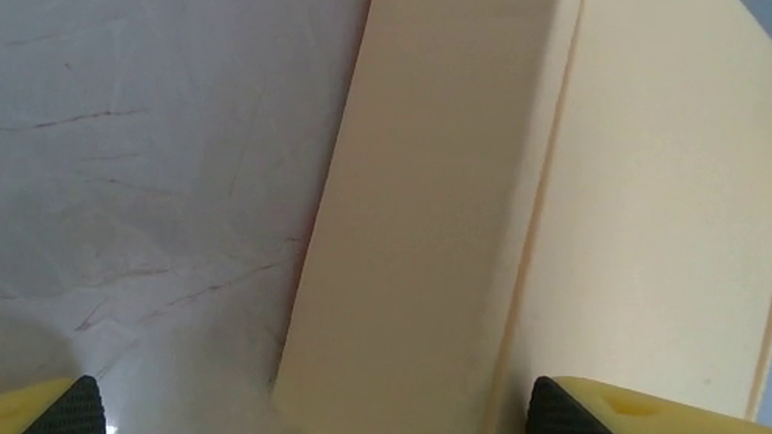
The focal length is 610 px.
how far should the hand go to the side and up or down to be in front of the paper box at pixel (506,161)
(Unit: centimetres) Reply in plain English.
Relative to where the gripper currently aims, the paper box at pixel (506,161) lies 2.8 centimetres to the right and 3.5 centimetres up.

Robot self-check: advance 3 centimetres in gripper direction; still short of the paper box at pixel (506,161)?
No.

